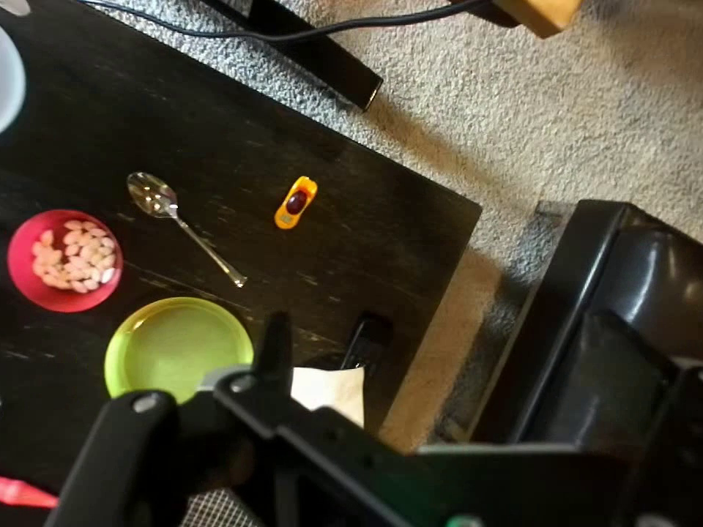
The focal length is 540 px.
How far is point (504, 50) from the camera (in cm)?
117.5
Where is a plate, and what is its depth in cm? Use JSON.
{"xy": [179, 344], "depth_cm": 72.9}
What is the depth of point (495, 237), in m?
1.256
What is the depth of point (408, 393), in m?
1.284
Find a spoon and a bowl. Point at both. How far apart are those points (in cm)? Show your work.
Spoon: pixel (169, 210), depth ≈ 67.2 cm
Bowl: pixel (23, 264), depth ≈ 64.5 cm
Difference in the image plane ≈ 18.0 cm
Depth difference = 67.2 − 64.5 = 2.7 cm
Distance = √(difference in the image plane² + depth difference²) = √(18.0² + 2.7²) = 18.2 cm
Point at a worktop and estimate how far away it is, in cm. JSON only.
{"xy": [378, 245], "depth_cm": 76.1}
